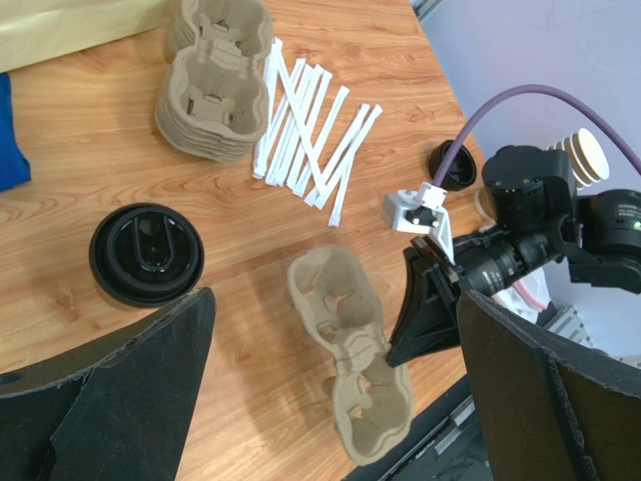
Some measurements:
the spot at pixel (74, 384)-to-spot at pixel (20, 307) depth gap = 12.1in
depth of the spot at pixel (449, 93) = 35.0in
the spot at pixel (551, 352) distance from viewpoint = 3.4in
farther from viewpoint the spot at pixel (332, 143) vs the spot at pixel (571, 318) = the spot at pixel (571, 318)
